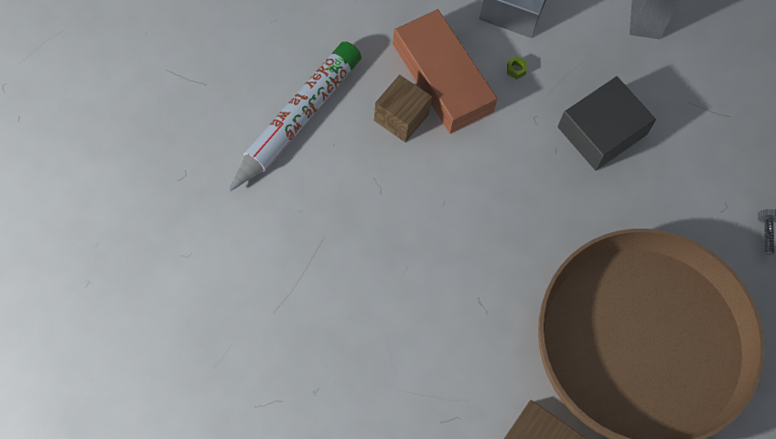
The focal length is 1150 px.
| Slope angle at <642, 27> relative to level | 90 deg |
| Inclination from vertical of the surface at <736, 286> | 7 deg |
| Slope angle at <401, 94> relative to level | 0 deg |
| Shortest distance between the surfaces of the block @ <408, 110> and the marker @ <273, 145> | 33 mm |
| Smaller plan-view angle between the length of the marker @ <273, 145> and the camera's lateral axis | 54 deg |
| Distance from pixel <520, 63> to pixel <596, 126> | 77 mm |
